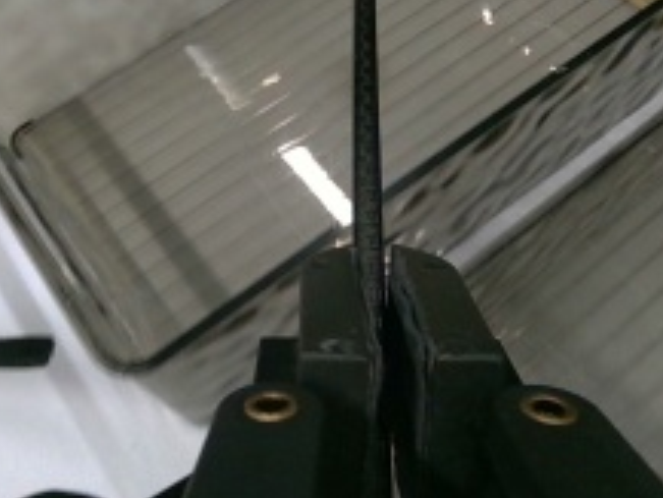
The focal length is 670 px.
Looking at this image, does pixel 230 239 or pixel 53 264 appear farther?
pixel 230 239

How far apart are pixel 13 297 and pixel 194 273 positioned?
68mm

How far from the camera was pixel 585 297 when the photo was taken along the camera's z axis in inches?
8.90

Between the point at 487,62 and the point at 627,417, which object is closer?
the point at 627,417

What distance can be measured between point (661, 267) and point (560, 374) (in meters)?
0.053

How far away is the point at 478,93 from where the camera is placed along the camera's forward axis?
264 mm

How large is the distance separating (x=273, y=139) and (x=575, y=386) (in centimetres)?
14.1

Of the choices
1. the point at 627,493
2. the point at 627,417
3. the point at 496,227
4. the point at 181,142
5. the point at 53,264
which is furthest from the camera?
the point at 181,142

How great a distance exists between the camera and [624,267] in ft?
0.755

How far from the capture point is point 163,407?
21.9 centimetres

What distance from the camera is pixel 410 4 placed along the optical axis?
28.5cm

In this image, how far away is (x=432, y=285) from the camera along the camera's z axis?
8.9 cm

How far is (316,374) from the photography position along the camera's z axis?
0.075 meters

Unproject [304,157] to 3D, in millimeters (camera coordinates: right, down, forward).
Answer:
(-11, -35, 256)

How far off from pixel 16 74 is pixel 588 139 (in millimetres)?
216

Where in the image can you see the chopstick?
(365, 68)

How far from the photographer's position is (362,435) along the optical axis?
7.6 cm

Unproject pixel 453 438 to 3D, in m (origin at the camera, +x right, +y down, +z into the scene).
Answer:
(0.014, 0.021, 0.075)
